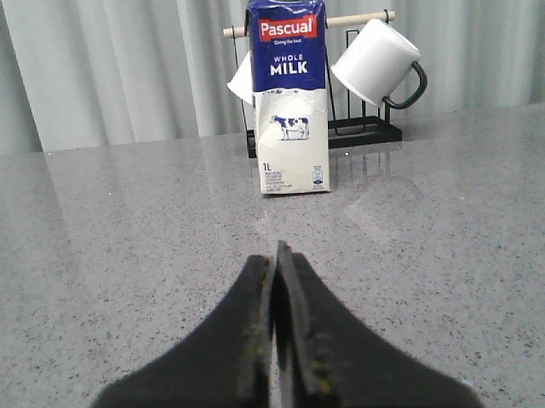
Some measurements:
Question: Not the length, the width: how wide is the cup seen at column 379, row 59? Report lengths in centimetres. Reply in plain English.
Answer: Looks like 11.3 centimeters.

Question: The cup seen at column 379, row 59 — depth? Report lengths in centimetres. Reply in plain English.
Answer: It's roughly 53.7 centimeters from the lens.

